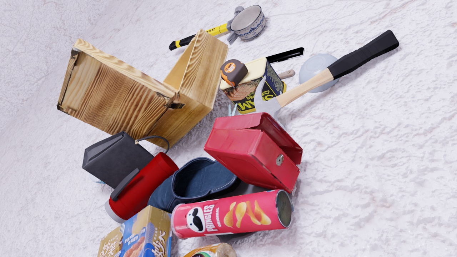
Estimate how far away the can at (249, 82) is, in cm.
82.5
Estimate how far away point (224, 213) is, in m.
0.58
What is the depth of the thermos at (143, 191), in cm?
84.9
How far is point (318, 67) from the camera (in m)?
0.75
